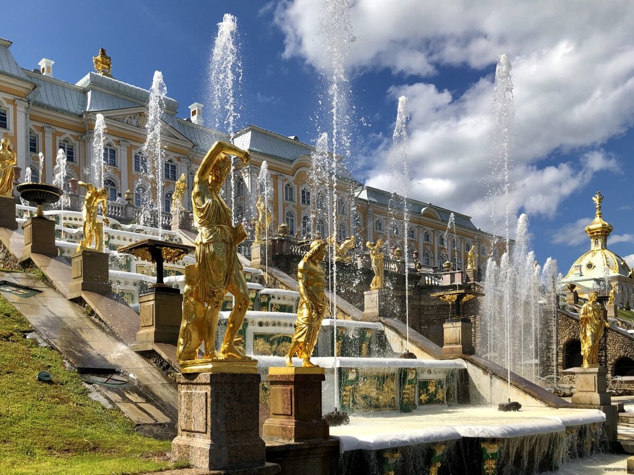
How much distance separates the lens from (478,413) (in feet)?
48.3

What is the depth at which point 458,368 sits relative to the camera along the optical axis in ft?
57.0

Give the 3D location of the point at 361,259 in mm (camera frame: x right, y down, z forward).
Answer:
(2441, 1227, 35250)

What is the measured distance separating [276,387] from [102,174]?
136ft

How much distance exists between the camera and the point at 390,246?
72.0 meters

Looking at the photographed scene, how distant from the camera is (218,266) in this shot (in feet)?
24.7

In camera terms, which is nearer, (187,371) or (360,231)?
(187,371)

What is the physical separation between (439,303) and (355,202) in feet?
118

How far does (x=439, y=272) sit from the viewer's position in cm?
4588

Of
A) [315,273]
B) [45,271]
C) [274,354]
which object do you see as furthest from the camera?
[274,354]

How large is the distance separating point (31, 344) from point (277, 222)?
4915cm

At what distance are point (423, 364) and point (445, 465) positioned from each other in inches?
227

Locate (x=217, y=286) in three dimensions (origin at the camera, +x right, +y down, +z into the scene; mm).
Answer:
(-1164, 578, 7539)

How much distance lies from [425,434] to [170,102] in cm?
4926

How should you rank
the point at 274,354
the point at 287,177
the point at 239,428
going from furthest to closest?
the point at 287,177, the point at 274,354, the point at 239,428

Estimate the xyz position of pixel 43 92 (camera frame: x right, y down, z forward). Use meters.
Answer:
(-20.30, -10.81, 47.88)

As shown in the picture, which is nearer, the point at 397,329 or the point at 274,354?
the point at 274,354

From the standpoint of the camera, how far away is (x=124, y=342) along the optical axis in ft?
36.5

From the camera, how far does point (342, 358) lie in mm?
13703

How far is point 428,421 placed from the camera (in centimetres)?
1282

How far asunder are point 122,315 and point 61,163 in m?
36.6

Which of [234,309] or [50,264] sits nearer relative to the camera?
[234,309]

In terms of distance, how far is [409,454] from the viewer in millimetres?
9367
